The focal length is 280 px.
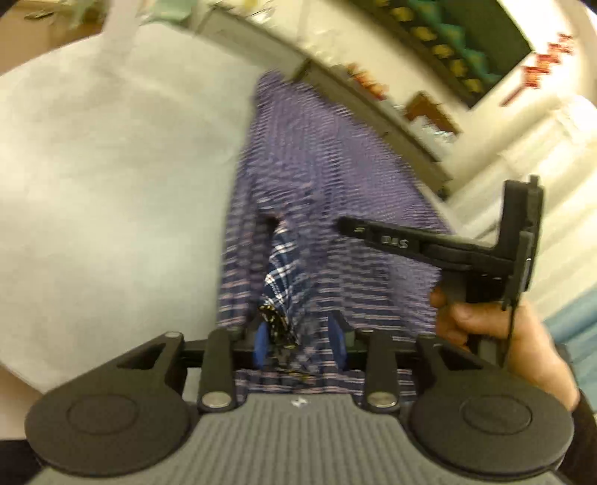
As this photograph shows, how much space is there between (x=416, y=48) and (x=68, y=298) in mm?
1817

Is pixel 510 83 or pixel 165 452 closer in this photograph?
pixel 165 452

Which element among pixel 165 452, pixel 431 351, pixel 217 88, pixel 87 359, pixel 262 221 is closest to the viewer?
pixel 165 452

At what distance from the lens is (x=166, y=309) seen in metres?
0.149

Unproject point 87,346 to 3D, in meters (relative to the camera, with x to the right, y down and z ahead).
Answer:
(-0.114, 0.050, 0.107)

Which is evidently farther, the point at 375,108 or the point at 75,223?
the point at 375,108

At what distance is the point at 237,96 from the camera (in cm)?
36.8

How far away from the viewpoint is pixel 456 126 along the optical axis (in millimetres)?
1534

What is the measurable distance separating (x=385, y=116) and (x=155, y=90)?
134.8 centimetres

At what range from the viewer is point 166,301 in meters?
0.152

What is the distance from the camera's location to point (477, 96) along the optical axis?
1311mm

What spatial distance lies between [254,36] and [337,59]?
46.8 centimetres

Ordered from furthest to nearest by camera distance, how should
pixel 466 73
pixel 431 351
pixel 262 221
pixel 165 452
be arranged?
pixel 466 73 > pixel 262 221 > pixel 431 351 > pixel 165 452

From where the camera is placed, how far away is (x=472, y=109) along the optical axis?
1389mm

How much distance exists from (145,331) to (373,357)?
12.3cm

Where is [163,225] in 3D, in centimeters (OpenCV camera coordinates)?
(-9.9, -1.8, 17.9)

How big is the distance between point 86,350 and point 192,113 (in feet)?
0.890

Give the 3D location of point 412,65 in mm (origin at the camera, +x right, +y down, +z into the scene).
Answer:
(689, -1160, 1349)

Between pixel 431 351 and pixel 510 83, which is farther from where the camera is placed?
pixel 510 83

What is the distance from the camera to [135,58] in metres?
0.274

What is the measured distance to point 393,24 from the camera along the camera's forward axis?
44.28 inches

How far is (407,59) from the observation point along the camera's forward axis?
132.7 centimetres

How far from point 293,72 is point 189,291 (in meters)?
1.429
